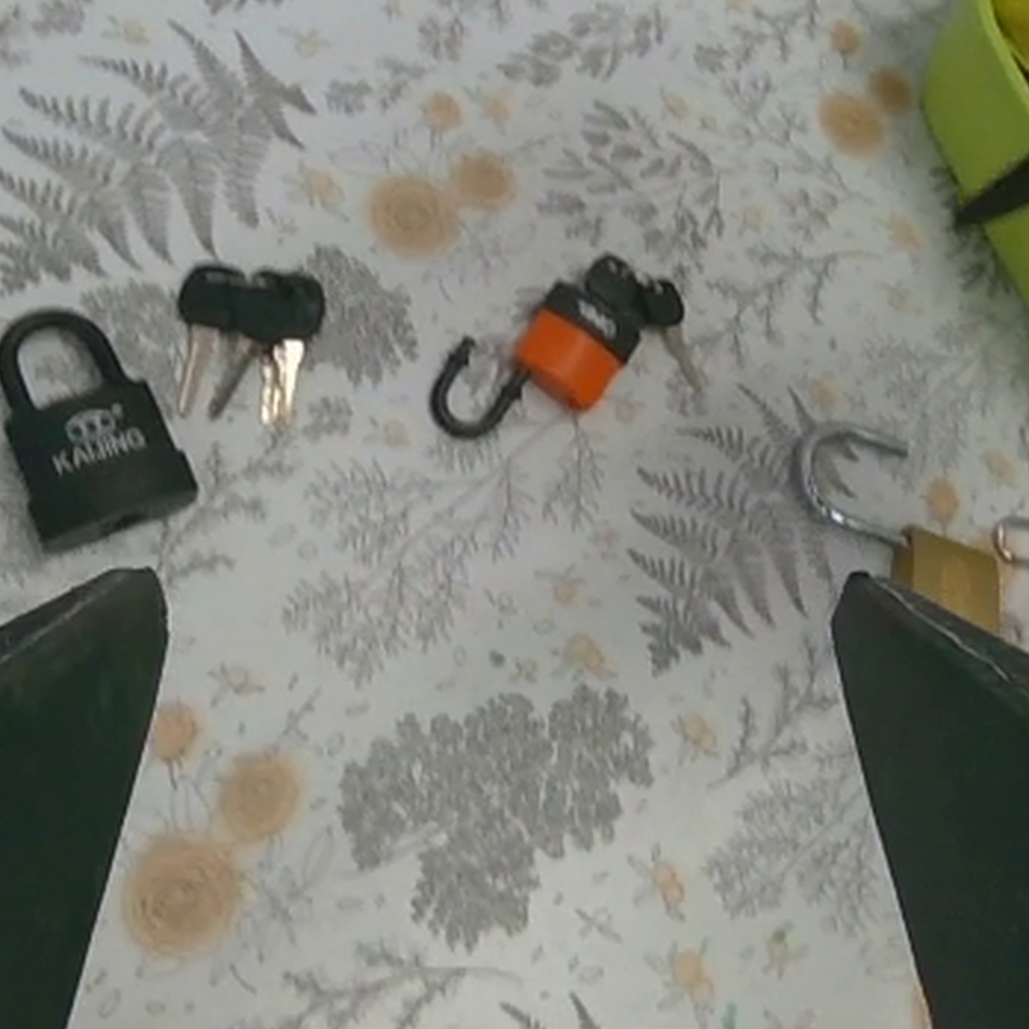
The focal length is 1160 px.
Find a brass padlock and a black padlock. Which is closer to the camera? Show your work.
Brass padlock: at (936, 567), depth ≈ 53.3 cm
Black padlock: at (104, 470), depth ≈ 40.5 cm
Compare the depths: 40.5 < 53.3
Closer to the camera: black padlock
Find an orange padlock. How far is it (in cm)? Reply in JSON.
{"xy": [576, 343], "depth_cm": 49.3}
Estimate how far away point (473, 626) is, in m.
0.464
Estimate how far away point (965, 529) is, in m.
0.567
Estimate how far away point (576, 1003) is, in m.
0.435
